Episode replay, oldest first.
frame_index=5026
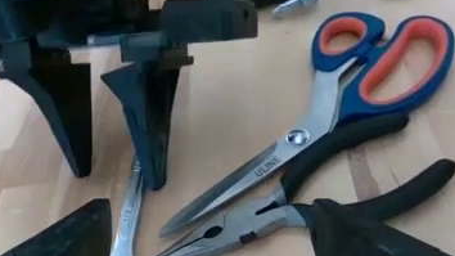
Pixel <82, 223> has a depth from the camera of 8.3 cm.
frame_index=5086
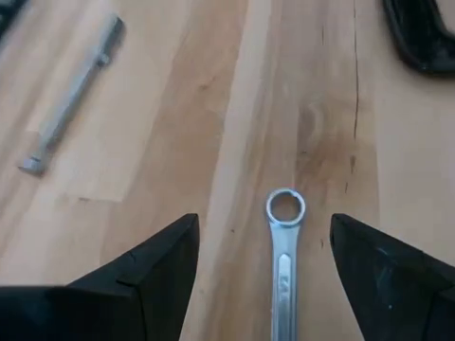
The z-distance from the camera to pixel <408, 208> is 15.1 cm.
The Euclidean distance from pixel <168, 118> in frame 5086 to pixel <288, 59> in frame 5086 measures 8.9 cm.
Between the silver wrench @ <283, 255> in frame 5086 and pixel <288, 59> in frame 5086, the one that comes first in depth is the silver wrench @ <283, 255> in frame 5086.
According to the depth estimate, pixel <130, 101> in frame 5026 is 21.6 cm from the camera.
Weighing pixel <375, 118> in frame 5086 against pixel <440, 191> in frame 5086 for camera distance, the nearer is pixel <440, 191> in frame 5086.
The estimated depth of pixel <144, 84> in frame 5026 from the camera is 21.1 cm.
